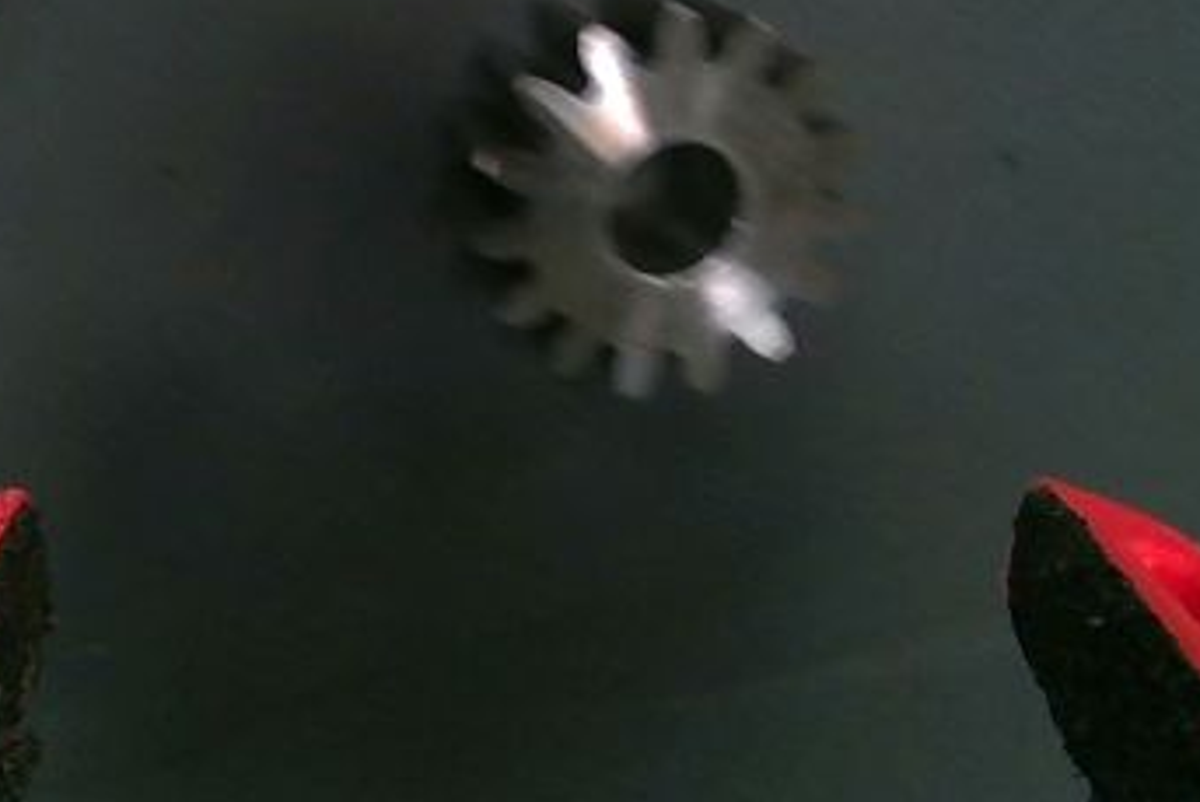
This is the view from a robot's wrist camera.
quick one: x, y, z of the grey planetary gear from the camera in mm? axes x right, y down, z forward.
(32, -5, 163)
